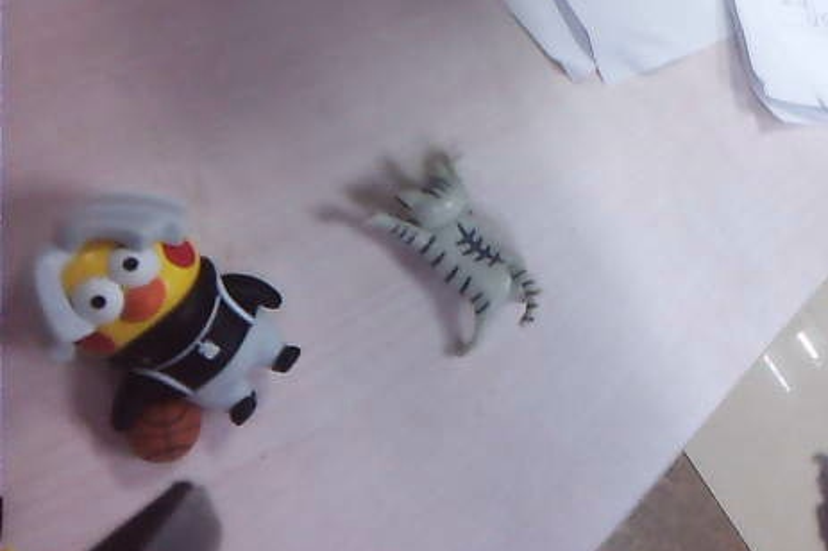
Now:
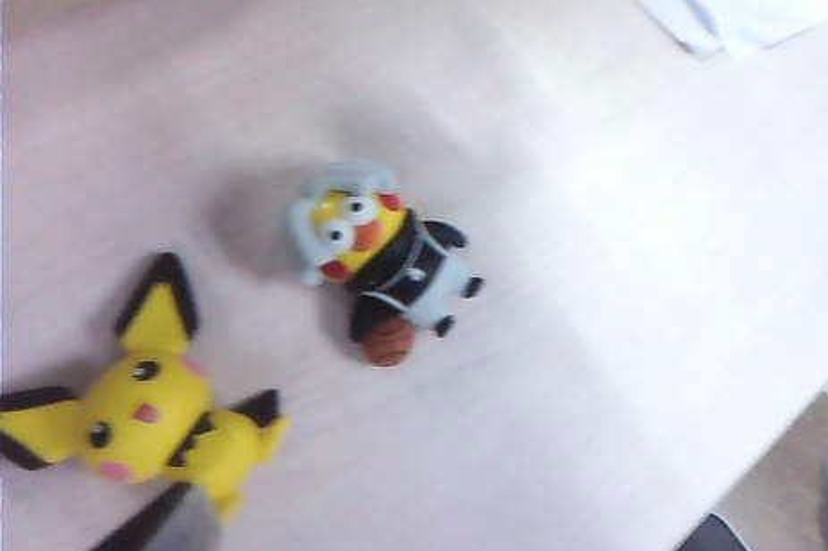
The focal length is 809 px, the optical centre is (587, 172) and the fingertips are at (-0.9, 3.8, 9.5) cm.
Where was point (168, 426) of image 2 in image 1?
out of view
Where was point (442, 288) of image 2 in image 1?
[244, 364]
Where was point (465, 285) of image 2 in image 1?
[276, 356]
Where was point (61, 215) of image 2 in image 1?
out of view
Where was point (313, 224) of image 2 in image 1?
[68, 286]
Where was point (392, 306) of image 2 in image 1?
[173, 389]
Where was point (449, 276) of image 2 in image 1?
[254, 348]
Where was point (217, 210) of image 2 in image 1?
out of view
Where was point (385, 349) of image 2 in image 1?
[160, 444]
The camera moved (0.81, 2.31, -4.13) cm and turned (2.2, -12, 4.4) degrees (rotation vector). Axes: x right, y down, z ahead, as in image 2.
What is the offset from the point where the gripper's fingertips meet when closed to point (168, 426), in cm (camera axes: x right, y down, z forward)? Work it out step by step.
Same point in image 1: out of view, so can't triangulate
Depth by eye: about 20.5 cm
Right of the camera = (x - centre x) * depth / focal length = (168 - 587) * 20.5 / 809 = -10.6 cm
Down from the camera = (y - centre y) * depth / focal length = (426 - 172) * 20.5 / 809 = 6.4 cm
Offset = (right, down, depth) - fingertips = (-10.6, 6.4, 20.5) - (-0.9, 3.8, 9.5) = (-9.7, 2.6, 11.0) cm
Would the fingertips close on that exact spot? no
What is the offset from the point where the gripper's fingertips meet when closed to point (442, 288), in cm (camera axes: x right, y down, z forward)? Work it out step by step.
Same point in image 1: (244, 364)
Lens distortion: small
With the camera's turn undone = (244, 364) rotated by (-2.2, 12, -4.4) degrees = (443, 403)
Parallax in y = 403 - 288 = 115 px
Pixels from centre = 403 - 172 = 231 px
Depth = (focal length * move down - pixels from centre * move ahead) / parallax = (809 * 2.31 - 231 * (-4.13)) / 115 = (1868.79 - (-954.03)) / 115 = 2822.82 / 115 = 24.5 cm
Right of the camera = (x - centre x) * depth / focal length = (442 - 587) * 24.5 / 809 = -4.4 cm
Down from the camera = (y - centre y) * depth / focal length = (288 - 172) * 24.5 / 809 = 3.5 cm
Offset = (right, down, depth) - fingertips = (-4.4, 3.5, 24.5) - (-0.9, 3.8, 9.5) = (-3.5, -0.3, 15.0) cm
Would the fingertips close on that exact spot? no
